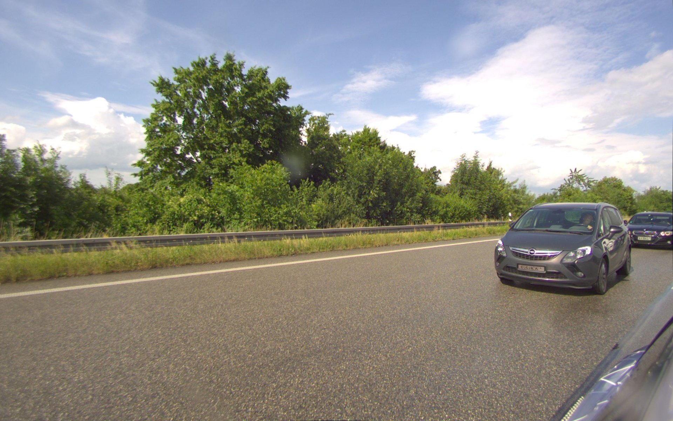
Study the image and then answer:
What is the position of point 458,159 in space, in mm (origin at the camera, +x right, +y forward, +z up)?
(10175, 27944, 3602)

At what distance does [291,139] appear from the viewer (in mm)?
21461

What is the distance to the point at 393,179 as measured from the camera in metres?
22.3

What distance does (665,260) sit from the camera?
10087 millimetres

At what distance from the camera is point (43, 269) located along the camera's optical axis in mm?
7354

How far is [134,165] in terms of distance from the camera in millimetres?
20361

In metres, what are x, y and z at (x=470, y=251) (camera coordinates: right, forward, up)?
(4.77, 12.01, -1.50)

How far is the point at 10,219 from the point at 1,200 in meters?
0.64

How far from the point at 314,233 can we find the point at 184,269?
5.38 metres

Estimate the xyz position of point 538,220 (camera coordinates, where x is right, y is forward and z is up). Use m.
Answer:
(5.02, 8.44, -0.31)

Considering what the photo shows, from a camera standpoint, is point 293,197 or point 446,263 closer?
point 446,263

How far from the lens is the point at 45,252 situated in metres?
7.72

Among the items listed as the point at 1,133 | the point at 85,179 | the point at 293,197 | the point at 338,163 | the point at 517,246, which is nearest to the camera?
the point at 517,246

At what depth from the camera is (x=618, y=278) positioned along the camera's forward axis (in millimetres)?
7448

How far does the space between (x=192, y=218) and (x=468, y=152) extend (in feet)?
73.1

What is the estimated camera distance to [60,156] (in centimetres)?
1105

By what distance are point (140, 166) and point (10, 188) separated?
11.4 metres

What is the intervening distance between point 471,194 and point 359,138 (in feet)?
32.3

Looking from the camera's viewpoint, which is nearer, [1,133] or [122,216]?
[1,133]

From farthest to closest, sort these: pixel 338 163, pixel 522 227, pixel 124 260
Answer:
pixel 338 163 → pixel 124 260 → pixel 522 227

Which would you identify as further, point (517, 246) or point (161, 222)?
point (161, 222)

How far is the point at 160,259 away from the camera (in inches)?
349

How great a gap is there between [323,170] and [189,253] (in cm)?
1464
